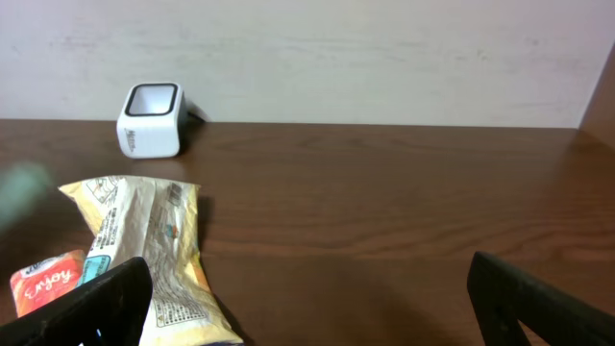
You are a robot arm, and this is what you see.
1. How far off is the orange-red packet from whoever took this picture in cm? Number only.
23.6
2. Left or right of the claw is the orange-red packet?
left
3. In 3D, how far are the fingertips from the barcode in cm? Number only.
26.5
